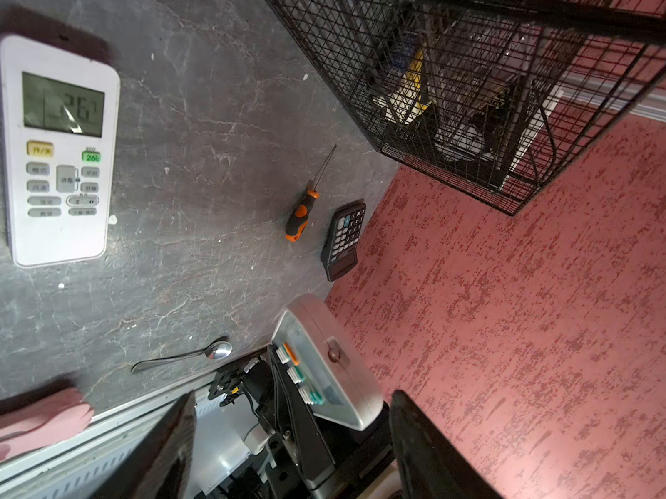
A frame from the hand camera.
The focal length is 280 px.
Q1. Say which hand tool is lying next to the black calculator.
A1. the orange and black screwdriver

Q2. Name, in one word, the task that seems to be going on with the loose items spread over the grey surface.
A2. Tidying

Q3. Tell me which way, left or right, the TCP should go for the screwdriver at pixel [301, 217].
A3. Right

Q4. what's the forward distance to the screwdriver at pixel [301, 217] from the fingertips along the tool axis
A4. 33.7 centimetres

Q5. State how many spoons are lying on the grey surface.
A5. There is one spoon on the grey surface.

